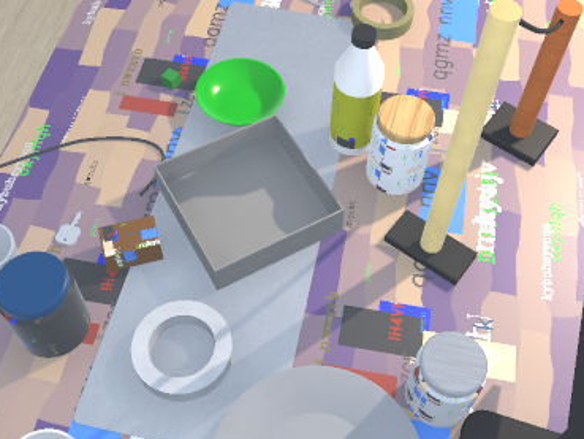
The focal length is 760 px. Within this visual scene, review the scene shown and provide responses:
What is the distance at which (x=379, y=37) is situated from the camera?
3.827 ft

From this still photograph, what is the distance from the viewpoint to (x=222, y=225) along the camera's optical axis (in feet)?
3.210

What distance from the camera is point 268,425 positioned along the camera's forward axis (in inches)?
32.88

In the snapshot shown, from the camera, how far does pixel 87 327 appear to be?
0.890 metres

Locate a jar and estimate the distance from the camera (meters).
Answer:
(445, 379), 0.766 meters

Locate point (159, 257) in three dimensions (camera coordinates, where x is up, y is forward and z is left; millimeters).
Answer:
(-47, 947, 166)

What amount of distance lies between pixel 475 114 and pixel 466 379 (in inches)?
10.41

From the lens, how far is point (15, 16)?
2277 millimetres

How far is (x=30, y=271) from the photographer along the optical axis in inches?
32.13

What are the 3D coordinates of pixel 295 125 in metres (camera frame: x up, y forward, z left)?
(0.133, 1.074, -0.004)

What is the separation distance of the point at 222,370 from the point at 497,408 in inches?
12.30

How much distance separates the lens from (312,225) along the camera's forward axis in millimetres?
929

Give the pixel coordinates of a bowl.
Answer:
(239, 91)

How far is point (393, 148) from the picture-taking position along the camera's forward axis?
3.042 feet
